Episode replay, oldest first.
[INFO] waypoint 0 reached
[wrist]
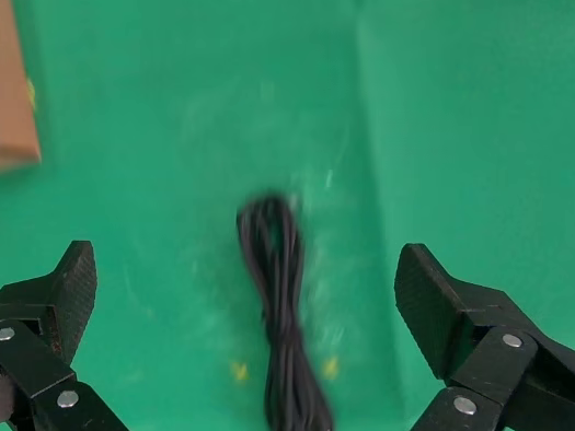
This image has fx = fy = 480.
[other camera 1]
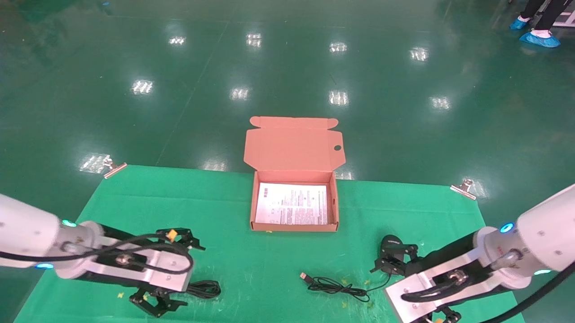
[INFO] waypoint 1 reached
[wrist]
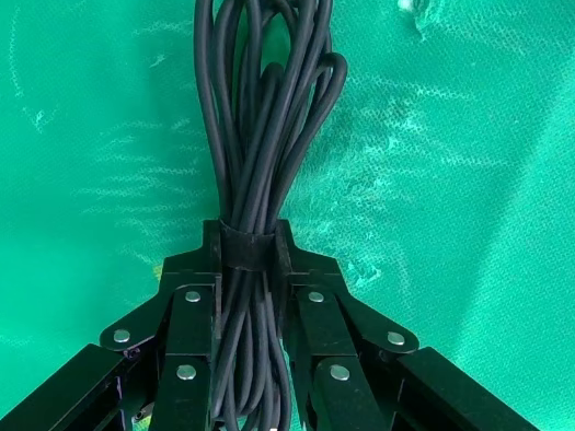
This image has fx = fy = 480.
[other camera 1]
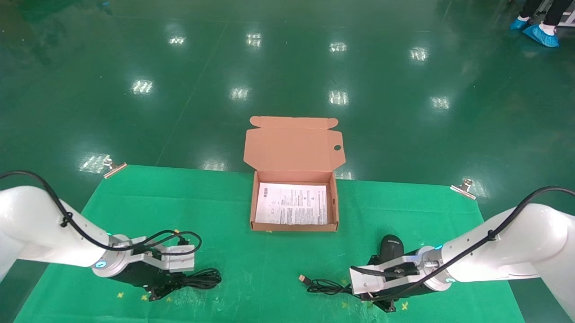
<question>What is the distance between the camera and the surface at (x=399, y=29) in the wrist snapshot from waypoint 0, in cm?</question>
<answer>31.1cm</answer>
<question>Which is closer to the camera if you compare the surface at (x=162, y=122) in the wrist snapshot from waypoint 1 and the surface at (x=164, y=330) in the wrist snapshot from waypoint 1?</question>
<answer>the surface at (x=164, y=330) in the wrist snapshot from waypoint 1</answer>
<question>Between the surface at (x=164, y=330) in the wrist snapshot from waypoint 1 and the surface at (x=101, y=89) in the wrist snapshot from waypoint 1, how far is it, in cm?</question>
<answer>9.5cm</answer>
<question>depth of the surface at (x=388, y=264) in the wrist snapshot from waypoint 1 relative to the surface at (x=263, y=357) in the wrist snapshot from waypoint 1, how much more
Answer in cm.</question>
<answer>2.6cm</answer>
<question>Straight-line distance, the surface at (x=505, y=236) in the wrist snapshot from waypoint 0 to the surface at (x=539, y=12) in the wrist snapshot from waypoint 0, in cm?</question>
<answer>13.4cm</answer>
